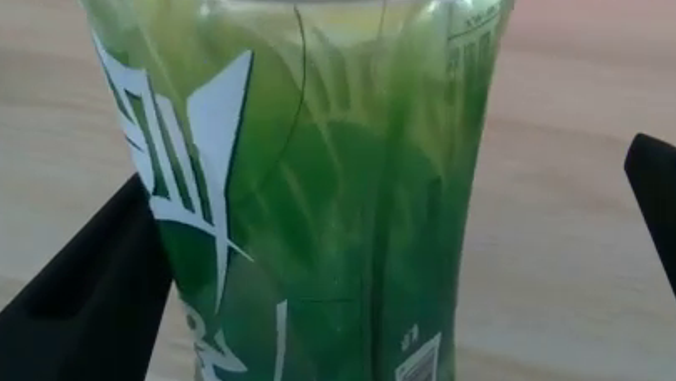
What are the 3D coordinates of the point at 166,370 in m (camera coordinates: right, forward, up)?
(-0.056, 0.184, -0.059)

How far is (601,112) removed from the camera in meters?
0.29

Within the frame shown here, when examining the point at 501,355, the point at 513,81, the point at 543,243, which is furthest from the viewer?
the point at 513,81

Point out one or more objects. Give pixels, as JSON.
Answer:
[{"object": "bottle", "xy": [314, 211]}]

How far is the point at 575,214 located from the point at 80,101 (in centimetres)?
26.1

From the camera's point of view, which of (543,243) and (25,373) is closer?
(25,373)

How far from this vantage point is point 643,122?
0.920 feet

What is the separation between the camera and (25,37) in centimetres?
36.3

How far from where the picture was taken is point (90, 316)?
7.6 centimetres

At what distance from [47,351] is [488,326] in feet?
0.50

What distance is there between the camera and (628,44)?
0.34 metres

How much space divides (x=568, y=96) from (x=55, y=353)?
0.29 metres

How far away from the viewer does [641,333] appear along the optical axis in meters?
0.19

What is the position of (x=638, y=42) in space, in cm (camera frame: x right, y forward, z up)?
(19.8, 34.4, 9.8)

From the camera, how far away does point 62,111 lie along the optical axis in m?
0.30

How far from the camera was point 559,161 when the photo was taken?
25.8 cm

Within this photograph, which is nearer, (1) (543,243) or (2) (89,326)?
(2) (89,326)
